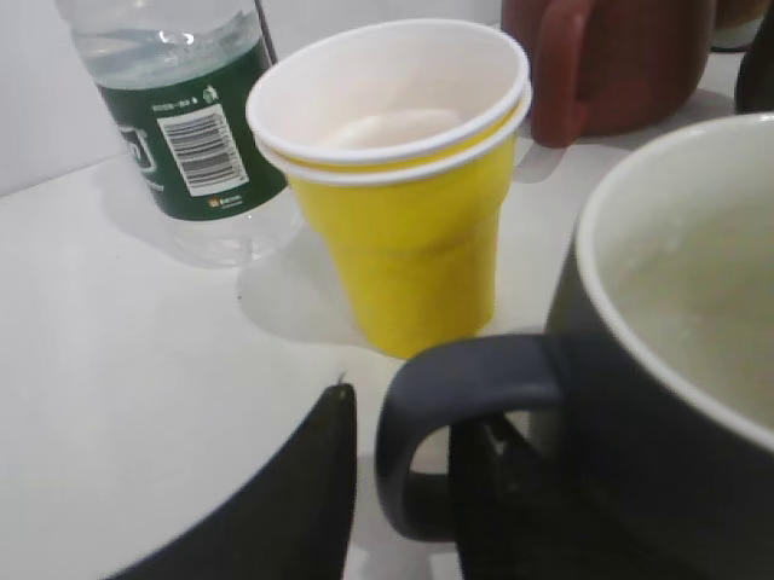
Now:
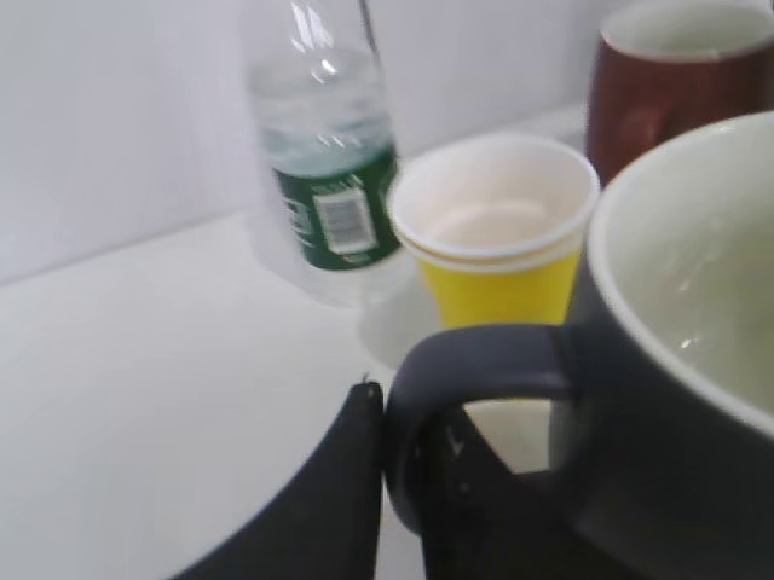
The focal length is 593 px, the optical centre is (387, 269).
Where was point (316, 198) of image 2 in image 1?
[159, 121]
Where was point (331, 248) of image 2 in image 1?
[192, 190]
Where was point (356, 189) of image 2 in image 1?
[214, 106]
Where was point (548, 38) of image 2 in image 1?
out of view
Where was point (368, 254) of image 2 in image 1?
[240, 195]
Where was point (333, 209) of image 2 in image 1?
[185, 135]
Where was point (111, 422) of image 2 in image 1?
out of view
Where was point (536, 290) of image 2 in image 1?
[458, 210]
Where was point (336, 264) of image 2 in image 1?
[201, 211]
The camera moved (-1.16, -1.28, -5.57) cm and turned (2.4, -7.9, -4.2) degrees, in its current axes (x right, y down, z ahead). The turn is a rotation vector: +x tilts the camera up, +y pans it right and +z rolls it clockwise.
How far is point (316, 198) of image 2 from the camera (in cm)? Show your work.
In image 1: (159, 121)
Lens distortion: small
Without the rotation = (159, 121) rotated by (-2.4, 7.9, 4.2) degrees = (260, 140)
Shift in y = 140 - 198 = -58 px
Pixels from centre = 140 - 269 = -129 px
Depth = (focal length * move down - pixels from centre * move ahead) / shift = (593 * (-1.28) - (-129) * (-5.57)) / (-58) = (-759.04 - 718.53) / (-58) = -1477.57 / (-58) = 25.5 cm
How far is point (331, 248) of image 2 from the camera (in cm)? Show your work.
In image 1: (192, 190)
Lens distortion: small
Without the rotation = (192, 190) rotated by (-2.4, 7.9, 4.2) degrees = (285, 207)
Shift in x = 285 - 331 = -46 px
Pixels from centre = 285 - 387 = -102 px
Depth = (focal length * move right - pixels from centre * move ahead) / shift = (593 * (-1.16) - (-102) * (-5.57)) / (-46) = (-687.88 - 568.14) / (-46) = -1256.02 / (-46) = 27.3 cm
